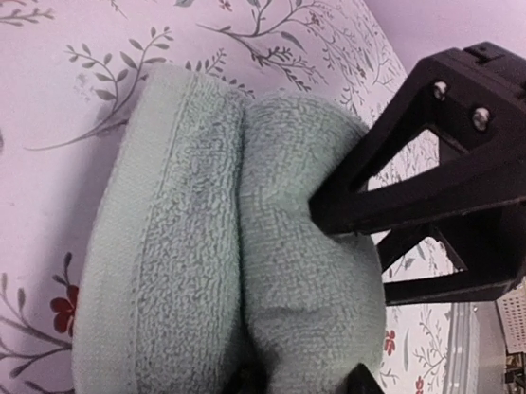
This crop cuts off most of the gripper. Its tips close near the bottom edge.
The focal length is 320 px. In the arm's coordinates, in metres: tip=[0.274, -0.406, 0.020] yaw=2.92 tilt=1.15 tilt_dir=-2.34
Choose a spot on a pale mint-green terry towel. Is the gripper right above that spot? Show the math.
Pale mint-green terry towel: at (190, 275)
Where the gripper would land: (258, 374)
Gap right in the image ≈ -0.039 m
Gap up in the image ≈ 0.026 m
Image right, in the arm's axes = (cos(yaw), sin(yaw)) = (cos(2.92), sin(2.92)) = (-0.976, 0.220)
Image up, in the arm's axes = (-sin(yaw), cos(yaw)) = (-0.220, -0.976)
Move = gap right × image right + gap up × image up = -0.039 × (-0.976, 0.220) + 0.026 × (-0.220, -0.976) = (0.032, -0.034) m
Target = tip + move = (0.274, -0.406) + (0.032, -0.034) = (0.306, -0.440) m
Length of the move = √(0.032² + (-0.034)²) = 0.047 m
Lined up (within 0.02 m)? 0.047 ≥ 0.02, so no
